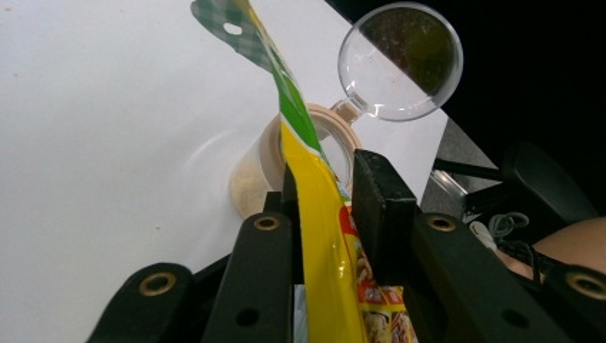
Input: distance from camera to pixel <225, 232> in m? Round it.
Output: about 0.26 m
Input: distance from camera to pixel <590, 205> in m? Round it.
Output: about 0.41 m
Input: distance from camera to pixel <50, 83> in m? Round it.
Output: about 0.24 m
